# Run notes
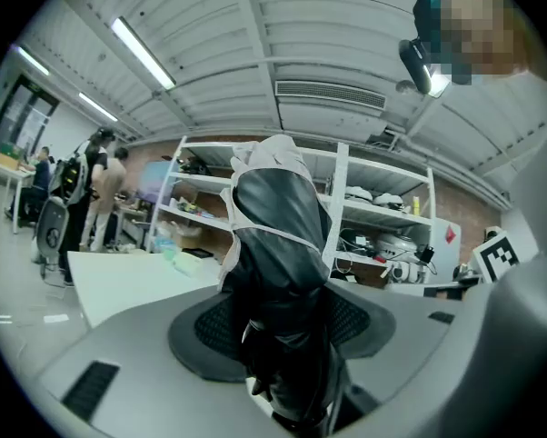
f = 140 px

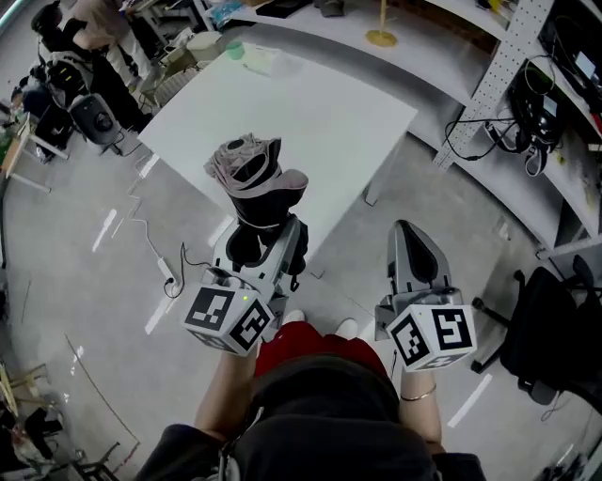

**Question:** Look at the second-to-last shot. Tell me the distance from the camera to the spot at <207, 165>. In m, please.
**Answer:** about 2.097 m

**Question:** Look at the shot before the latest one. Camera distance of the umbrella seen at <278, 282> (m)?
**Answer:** about 0.081 m

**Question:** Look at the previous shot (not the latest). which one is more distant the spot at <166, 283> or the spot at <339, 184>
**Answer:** the spot at <339, 184>

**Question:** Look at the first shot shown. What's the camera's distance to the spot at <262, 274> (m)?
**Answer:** about 0.083 m

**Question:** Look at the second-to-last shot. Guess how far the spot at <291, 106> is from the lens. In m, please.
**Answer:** about 1.370 m

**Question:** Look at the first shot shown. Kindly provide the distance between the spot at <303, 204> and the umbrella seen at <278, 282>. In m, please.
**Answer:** about 0.055 m

